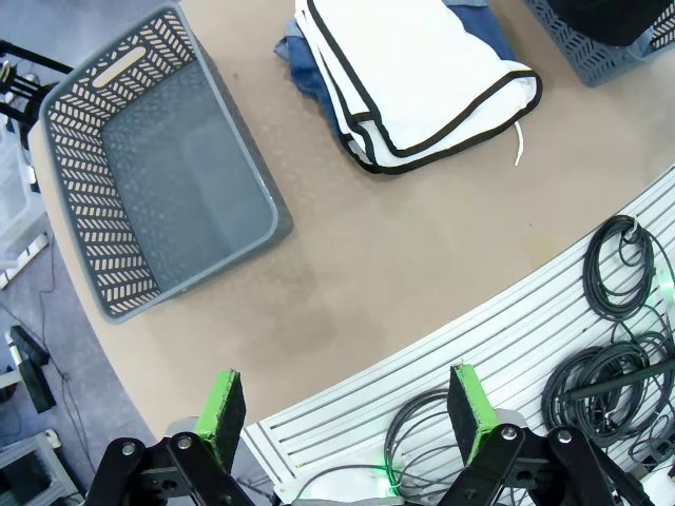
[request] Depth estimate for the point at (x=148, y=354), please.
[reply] 47.8 centimetres
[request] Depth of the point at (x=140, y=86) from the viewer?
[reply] 44.4 centimetres
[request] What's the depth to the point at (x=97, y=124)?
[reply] 45.7 centimetres
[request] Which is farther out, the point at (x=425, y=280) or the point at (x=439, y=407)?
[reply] The point at (x=439, y=407)
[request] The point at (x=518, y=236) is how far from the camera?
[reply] 43.3 centimetres
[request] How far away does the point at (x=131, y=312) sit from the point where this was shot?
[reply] 34.6 centimetres
